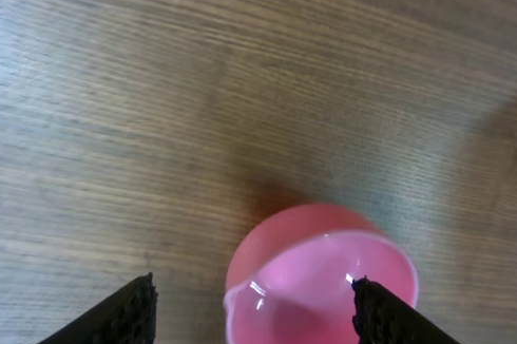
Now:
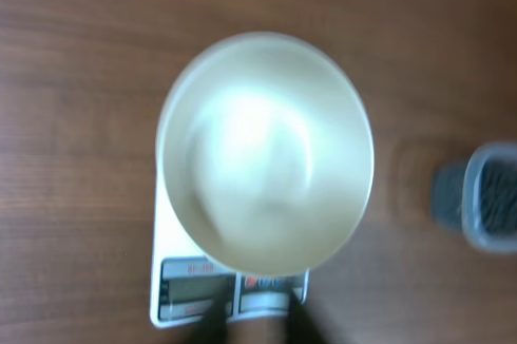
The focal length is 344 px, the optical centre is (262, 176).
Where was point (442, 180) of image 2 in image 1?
out of view
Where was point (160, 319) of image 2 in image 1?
out of view
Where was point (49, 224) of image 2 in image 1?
[457, 309]
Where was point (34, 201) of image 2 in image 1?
[452, 278]
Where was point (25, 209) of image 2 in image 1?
[441, 288]
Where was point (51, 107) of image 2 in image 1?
[502, 147]
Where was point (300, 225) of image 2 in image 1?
out of view
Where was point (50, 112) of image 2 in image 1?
[499, 155]
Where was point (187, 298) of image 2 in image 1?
out of view
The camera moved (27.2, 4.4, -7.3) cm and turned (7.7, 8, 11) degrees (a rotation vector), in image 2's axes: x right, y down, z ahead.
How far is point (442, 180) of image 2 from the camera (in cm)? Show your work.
Match in image 1: out of view, so can't triangulate
Depth: about 42.4 cm
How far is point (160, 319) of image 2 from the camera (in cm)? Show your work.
Match in image 1: out of view, so can't triangulate
Depth: about 28.9 cm
